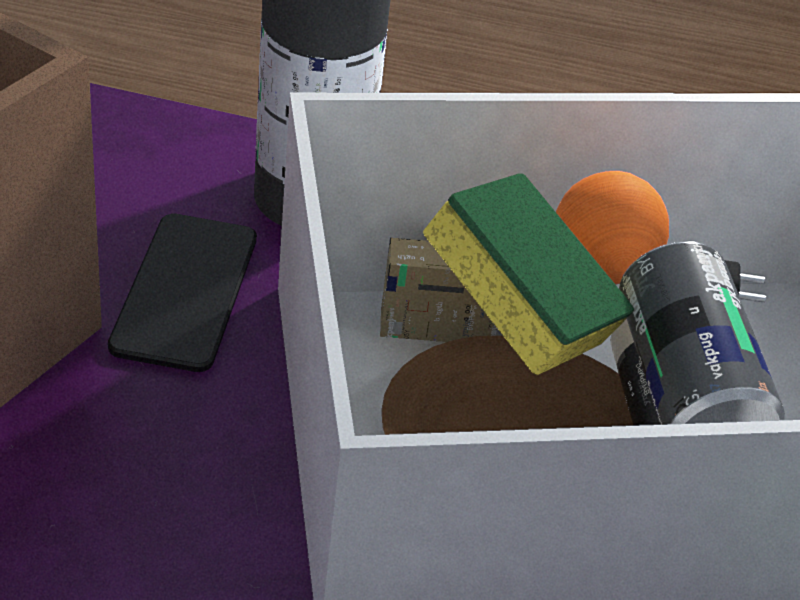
how far is the can at 696,339 from the sponge at 527,271 in real life
I need it in mm.
Answer:
The distance is about 101 mm.
Which is closer: the sponge at 527,271, the spot at pixel 491,331?
Answer:
The sponge at 527,271 sits closer.
Between the can at 696,339 and the phone at 183,293, which is nearer the lens?
Answer:
It looks like the can is nearer.
